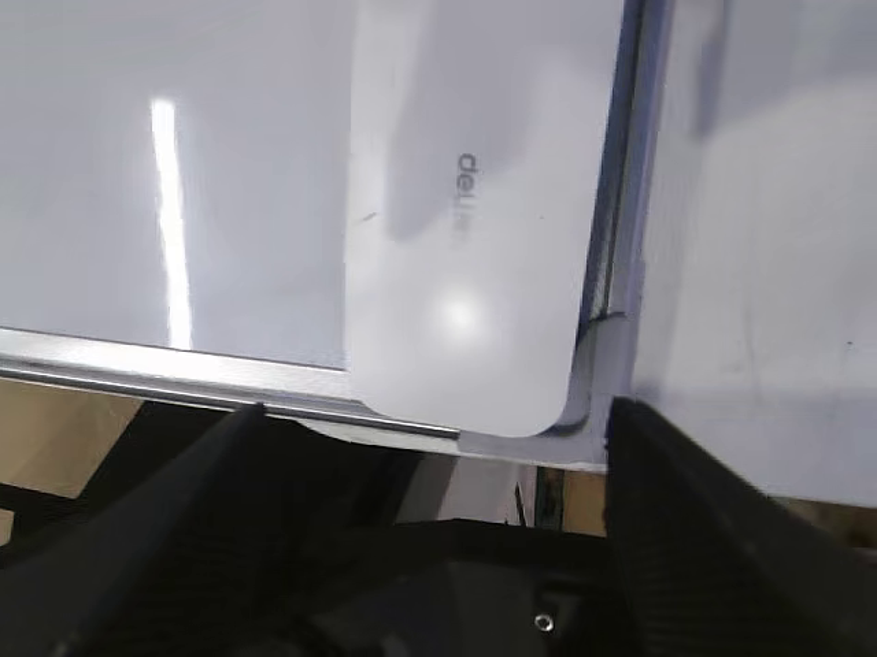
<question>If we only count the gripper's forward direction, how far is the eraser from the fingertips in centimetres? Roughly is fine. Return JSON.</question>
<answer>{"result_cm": 6}</answer>
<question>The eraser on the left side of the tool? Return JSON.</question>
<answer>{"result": false}</answer>
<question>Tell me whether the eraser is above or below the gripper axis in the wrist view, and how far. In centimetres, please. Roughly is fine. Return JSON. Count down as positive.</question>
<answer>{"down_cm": -2}</answer>
